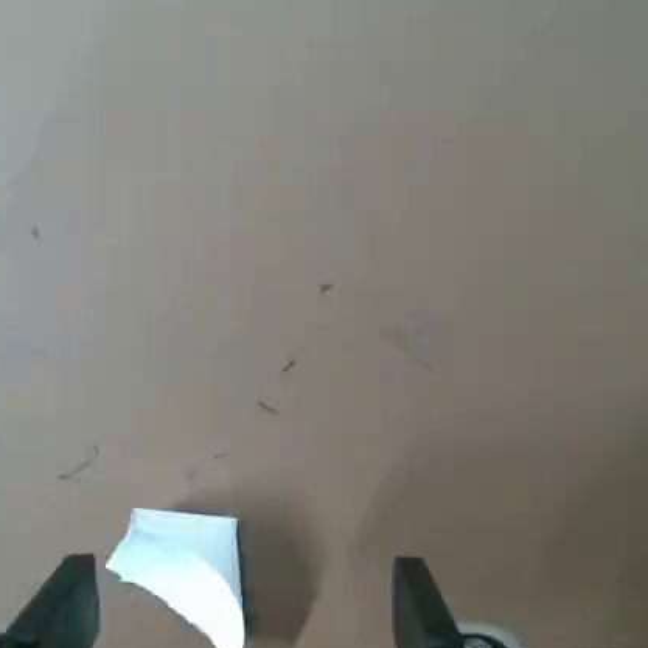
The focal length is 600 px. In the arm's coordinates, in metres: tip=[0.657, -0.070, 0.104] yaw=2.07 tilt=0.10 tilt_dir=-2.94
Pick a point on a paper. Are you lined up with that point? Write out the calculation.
Paper: at (177, 553)
Going straight down, the gripper lands at: (255, 486)
Gap right in the picture ≈ -0.031 m
Gap up in the picture ≈ -0.023 m
Picture right, in the arm's axes = (cos(yaw), sin(yaw)) = (cos(2.07), sin(2.07)) = (-0.479, 0.878)
Picture up, in the arm's axes = (-sin(yaw), cos(yaw)) = (-0.878, -0.479)
Move = gap right * picture right + gap up * picture up = -0.031 * (-0.479, 0.878) + (-0.023) * (-0.878, -0.479) = (0.035, -0.016) m
Target = tip + move = (0.657, -0.070) + (0.035, -0.016) = (0.692, -0.086) m
Distance to move = sqrt(0.035^2 + (-0.016)^2) = 0.038 m
Lined up (within 0.02 m)? 0.038 >= 0.02, so no
